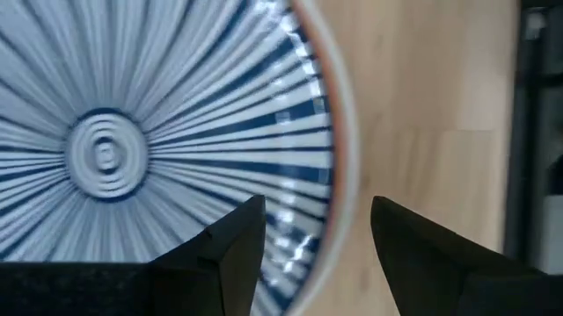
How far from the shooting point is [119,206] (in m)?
0.14

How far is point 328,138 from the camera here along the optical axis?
5.58 inches

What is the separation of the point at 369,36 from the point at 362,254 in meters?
0.12

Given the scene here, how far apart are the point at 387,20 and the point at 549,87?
88 mm

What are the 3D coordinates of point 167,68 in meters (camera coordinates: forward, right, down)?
(0.137, -0.057, -0.045)

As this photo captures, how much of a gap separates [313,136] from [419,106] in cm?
5.9

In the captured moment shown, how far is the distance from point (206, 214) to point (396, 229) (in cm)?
9.4

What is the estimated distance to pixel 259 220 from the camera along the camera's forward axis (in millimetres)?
93

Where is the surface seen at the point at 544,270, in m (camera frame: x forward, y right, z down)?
(0.151, 0.139, 0.059)

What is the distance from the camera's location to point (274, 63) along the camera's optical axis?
139 mm

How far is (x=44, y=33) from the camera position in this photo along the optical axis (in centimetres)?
13.3

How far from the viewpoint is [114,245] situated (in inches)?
5.60

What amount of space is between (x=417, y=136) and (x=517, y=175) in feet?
0.18

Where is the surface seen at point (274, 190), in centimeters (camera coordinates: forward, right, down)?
(14.2, -0.5, 1.5)

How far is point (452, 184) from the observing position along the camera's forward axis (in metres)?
0.15

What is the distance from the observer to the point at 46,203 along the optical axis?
0.14 m

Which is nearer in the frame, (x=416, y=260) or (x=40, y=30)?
(x=416, y=260)

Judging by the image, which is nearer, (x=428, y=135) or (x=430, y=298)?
(x=430, y=298)

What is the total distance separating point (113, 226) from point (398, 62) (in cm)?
16.9

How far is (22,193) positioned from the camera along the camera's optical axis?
140 mm

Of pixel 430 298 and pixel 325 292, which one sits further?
pixel 325 292
